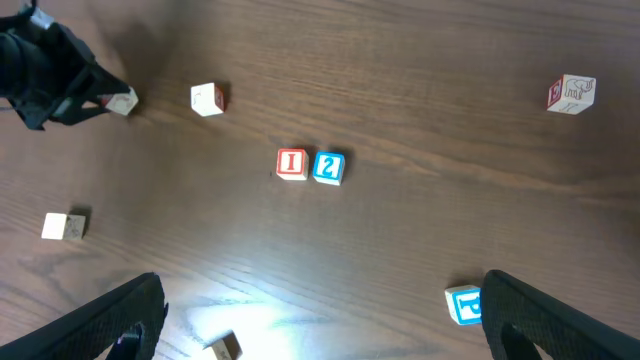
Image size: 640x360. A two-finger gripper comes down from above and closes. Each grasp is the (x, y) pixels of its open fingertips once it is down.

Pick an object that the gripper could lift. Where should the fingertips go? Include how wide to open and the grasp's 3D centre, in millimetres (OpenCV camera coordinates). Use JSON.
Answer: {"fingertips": [[185, 106], [239, 98]], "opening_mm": 76, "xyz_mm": [-136, -99, 421]}

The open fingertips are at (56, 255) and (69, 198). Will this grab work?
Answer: Yes

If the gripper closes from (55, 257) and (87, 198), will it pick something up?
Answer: Yes

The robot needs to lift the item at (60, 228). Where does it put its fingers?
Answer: [[46, 241], [94, 213]]

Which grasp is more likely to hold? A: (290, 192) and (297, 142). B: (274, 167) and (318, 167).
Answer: A

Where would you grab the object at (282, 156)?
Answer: [[291, 199], [300, 136]]

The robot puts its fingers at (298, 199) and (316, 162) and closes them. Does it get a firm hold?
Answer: No

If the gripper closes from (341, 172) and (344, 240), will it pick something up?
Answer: No

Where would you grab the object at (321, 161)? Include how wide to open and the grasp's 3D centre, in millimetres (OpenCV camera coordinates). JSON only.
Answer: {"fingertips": [[324, 203], [337, 140]], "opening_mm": 76, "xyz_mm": [16, -8, 379]}

